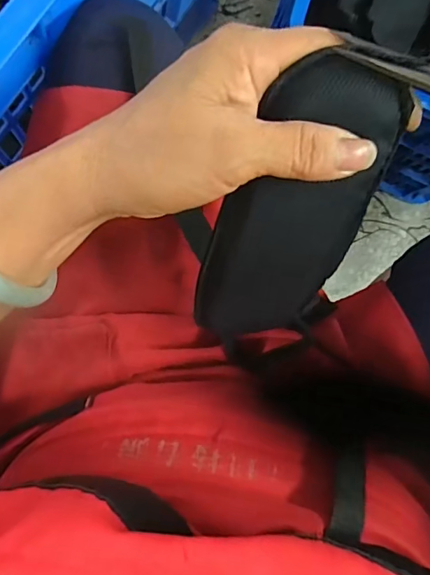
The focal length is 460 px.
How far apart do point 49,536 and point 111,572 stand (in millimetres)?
29

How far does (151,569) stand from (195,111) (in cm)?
17.2

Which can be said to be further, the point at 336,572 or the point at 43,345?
the point at 43,345

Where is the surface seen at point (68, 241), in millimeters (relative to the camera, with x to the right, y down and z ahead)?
(-69, -22, 217)

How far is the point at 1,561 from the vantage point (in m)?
0.173

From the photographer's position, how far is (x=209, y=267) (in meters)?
0.246

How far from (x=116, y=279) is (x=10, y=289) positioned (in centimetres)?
14.4

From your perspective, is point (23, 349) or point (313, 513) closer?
point (313, 513)

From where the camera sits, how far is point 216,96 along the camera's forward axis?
17.3 cm

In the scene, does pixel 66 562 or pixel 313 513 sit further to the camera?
pixel 313 513

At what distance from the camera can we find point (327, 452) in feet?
0.936

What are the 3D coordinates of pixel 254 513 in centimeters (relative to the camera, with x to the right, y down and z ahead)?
(2.2, 12.3, 25.6)

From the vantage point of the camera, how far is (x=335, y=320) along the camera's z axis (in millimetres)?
518

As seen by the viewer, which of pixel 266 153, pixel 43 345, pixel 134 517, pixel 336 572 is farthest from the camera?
pixel 43 345

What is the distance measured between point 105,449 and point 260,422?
10.0 centimetres

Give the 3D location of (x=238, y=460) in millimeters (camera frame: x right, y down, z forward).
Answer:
(14, 104, 281)

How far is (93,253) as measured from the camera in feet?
1.142

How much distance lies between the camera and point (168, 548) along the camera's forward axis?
181mm

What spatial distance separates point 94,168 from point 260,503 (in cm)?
19.9

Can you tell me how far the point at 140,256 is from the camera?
0.352 metres

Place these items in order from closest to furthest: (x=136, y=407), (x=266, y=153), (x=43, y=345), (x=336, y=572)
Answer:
(x=266, y=153)
(x=336, y=572)
(x=136, y=407)
(x=43, y=345)

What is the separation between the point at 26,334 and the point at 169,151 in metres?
0.234

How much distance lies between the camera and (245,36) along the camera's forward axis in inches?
6.86
